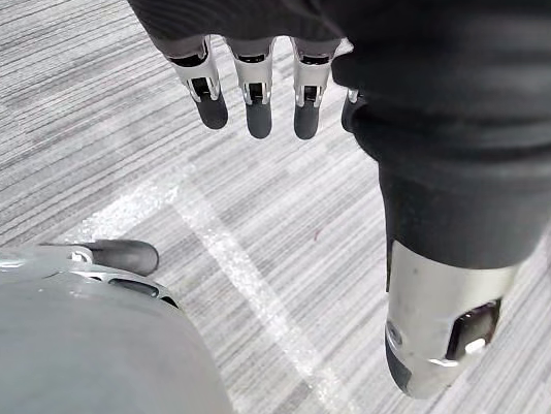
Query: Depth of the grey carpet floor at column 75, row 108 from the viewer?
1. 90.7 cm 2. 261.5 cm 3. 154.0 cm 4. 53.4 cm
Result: 4
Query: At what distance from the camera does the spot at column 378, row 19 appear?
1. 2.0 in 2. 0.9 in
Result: 1
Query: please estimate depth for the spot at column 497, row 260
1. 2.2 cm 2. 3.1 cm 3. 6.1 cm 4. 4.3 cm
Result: 3
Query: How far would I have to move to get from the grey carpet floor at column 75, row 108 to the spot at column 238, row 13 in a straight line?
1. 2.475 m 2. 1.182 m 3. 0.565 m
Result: 3
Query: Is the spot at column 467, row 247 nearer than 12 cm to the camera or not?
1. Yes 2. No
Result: 1
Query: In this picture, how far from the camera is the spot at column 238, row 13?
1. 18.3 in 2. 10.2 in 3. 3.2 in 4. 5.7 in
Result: 3
